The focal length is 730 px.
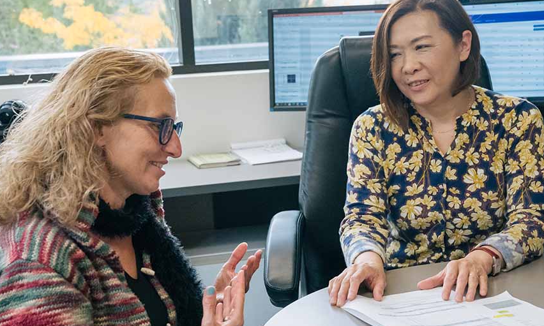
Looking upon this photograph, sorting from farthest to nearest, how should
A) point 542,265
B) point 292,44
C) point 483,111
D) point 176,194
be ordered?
1. point 292,44
2. point 176,194
3. point 483,111
4. point 542,265

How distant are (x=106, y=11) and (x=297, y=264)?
1.65 meters

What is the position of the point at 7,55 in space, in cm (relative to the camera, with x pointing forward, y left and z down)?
(274, 97, -40)

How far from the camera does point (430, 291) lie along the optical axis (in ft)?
4.18

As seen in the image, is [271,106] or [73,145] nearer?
[73,145]

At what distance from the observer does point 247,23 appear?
2966 mm

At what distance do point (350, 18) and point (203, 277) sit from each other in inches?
41.8

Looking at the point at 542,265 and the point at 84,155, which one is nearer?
the point at 84,155

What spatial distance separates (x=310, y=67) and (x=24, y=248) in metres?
1.76

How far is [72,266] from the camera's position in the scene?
1038 millimetres

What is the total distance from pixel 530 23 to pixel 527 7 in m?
0.06

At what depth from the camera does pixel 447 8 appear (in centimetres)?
166

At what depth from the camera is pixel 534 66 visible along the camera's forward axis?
2384mm

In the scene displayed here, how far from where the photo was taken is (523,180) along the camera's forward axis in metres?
1.57

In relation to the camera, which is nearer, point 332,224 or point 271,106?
point 332,224

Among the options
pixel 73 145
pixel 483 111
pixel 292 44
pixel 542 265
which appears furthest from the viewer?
pixel 292 44

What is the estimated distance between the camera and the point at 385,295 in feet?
4.17

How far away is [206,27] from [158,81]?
1.74m

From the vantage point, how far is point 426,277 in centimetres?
134

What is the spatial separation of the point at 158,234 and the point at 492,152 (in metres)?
0.78

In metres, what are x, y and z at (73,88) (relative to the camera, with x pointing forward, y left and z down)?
(1.16, 0.31, -0.12)

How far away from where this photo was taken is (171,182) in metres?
2.25

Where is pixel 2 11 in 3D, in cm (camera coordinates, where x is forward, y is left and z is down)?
(273, 99, -56)
